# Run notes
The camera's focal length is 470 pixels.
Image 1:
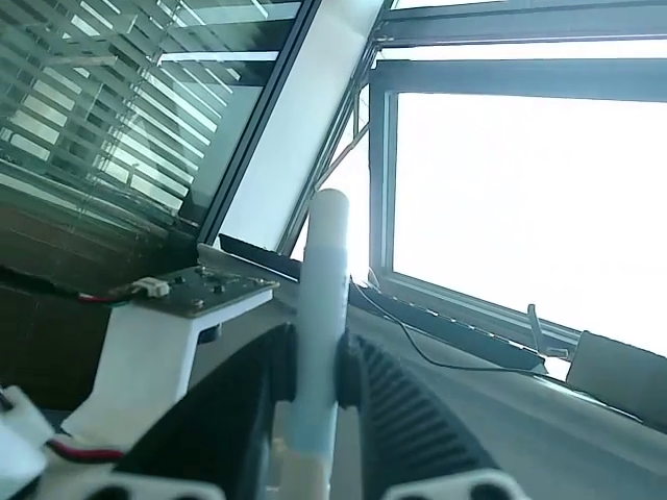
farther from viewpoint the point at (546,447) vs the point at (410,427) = The point at (546,447)
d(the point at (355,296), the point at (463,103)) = 17.3 in
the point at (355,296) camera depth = 20.8 in
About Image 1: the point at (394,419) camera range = 3.6 in
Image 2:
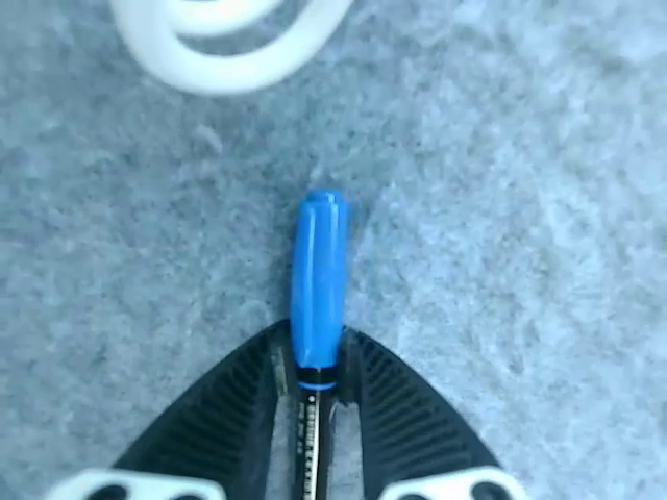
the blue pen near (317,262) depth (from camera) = 4.1 in
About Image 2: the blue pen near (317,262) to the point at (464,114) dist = 2.0 in
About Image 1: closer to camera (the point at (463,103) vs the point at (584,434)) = The point at (584,434)
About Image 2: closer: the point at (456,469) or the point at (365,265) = The point at (456,469)
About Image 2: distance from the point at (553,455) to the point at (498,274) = 2.2 in
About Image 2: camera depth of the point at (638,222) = 4.7 in
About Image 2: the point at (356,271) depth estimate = 4.6 in
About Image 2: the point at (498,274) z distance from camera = 4.7 in
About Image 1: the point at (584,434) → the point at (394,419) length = 14.6 in
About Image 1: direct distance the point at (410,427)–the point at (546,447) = 14.7 in
